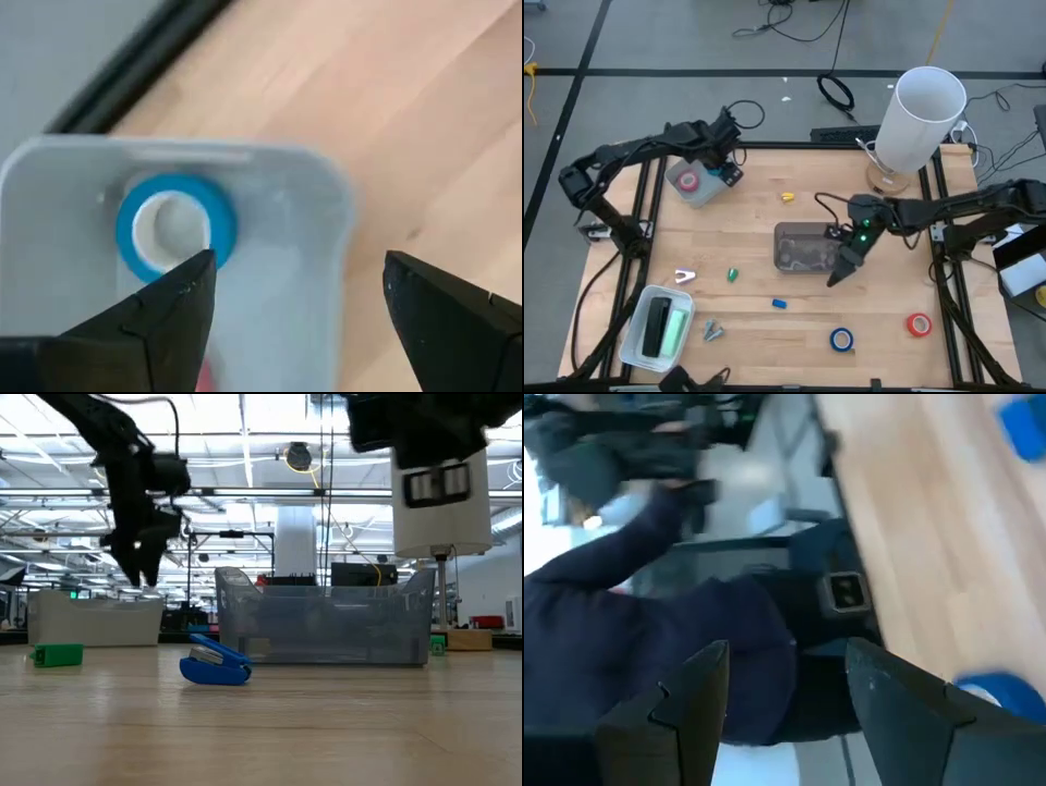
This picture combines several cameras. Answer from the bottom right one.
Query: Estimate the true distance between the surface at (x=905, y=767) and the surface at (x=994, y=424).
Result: Looks like 27.2 centimeters.
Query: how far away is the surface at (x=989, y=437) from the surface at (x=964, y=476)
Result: Estimated: 3.0 centimeters.
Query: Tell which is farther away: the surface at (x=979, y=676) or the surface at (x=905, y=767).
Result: The surface at (x=979, y=676), I'd say.
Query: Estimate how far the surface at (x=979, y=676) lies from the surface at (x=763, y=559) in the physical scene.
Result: 97.8 centimeters or so.
